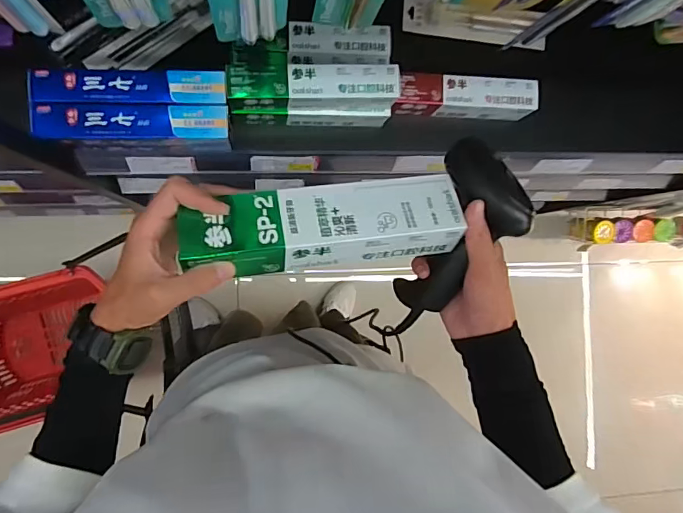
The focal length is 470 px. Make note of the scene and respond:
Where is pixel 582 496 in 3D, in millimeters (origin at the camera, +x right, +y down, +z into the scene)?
(199, 199, 402)

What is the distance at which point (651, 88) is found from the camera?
2.811ft

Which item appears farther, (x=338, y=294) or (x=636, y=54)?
(x=338, y=294)

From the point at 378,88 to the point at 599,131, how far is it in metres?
0.56

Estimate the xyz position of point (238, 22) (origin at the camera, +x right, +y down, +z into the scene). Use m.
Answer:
(-0.095, -0.216, 0.420)

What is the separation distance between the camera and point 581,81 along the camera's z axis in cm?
90.6

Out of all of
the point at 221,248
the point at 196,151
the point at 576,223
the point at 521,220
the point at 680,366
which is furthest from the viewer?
the point at 680,366

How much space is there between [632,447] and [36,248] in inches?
89.02

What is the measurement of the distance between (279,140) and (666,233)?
1.24 meters

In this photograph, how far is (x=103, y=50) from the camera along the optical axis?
25.35 inches

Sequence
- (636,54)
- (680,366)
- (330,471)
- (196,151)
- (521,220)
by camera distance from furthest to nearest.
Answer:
(680,366) > (636,54) > (196,151) > (521,220) > (330,471)

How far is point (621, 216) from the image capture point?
1428 mm

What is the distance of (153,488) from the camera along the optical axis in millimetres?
307

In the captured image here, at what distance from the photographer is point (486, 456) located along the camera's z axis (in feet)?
1.22

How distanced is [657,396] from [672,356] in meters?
0.16

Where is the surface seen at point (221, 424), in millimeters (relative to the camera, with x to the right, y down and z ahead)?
(-107, 149, 414)

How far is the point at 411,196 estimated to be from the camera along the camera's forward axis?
38.5 centimetres

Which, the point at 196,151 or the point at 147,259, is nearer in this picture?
the point at 147,259

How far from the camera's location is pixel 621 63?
2.822ft

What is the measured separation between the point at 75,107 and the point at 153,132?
0.306ft

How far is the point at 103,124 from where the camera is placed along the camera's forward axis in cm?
54.6

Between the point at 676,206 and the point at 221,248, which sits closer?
the point at 221,248

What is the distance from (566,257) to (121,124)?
4.456 feet
